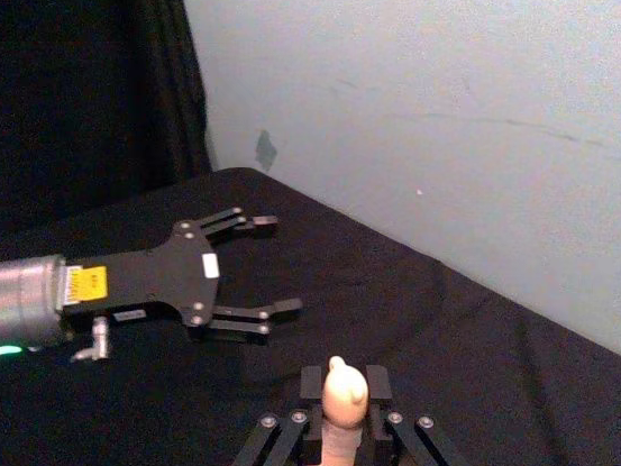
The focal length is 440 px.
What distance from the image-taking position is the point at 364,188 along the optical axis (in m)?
0.58

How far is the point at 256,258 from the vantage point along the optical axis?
1.792 feet

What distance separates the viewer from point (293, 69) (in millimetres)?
610

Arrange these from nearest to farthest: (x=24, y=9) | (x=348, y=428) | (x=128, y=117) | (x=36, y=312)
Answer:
1. (x=348, y=428)
2. (x=36, y=312)
3. (x=24, y=9)
4. (x=128, y=117)

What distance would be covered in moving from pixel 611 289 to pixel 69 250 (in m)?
0.62

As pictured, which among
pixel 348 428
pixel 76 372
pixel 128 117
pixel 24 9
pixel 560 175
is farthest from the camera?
pixel 128 117

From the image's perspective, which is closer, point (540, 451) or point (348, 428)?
point (348, 428)

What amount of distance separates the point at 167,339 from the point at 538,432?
1.081ft

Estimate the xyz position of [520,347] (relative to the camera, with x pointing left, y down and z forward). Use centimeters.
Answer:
(-18.7, 10.2, 38.5)

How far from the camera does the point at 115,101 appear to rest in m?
0.82

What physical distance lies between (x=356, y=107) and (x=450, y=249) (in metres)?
0.20

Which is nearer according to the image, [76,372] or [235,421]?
[235,421]

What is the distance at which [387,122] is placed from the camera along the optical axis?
507mm

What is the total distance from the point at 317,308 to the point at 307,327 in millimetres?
30

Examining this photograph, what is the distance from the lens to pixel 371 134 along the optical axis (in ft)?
1.76

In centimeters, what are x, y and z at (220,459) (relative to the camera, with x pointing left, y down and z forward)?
(6.5, 16.4, 31.7)

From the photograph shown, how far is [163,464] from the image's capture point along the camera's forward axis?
0.32 meters

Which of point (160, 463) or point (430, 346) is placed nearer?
point (160, 463)

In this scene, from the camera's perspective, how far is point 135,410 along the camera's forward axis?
1.179 feet

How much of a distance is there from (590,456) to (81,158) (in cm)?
85.7

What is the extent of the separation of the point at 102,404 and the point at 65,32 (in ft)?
2.11

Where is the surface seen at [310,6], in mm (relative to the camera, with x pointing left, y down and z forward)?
(0, -276, 539)

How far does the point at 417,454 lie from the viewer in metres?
0.12
